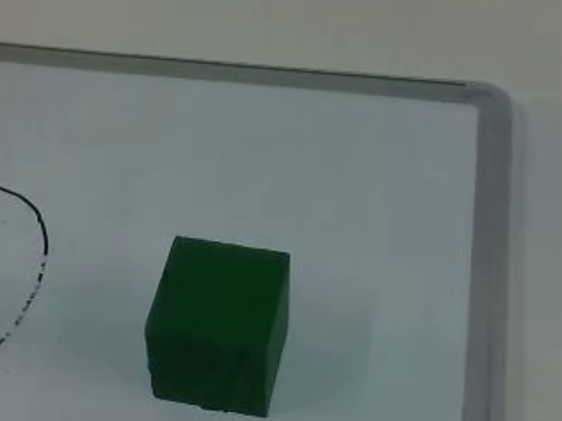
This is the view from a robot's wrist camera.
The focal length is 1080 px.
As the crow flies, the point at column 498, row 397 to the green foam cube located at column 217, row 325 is 12.2 cm.
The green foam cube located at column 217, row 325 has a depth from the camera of 40.2 cm.
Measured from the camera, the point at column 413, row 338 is 46.0 cm away.
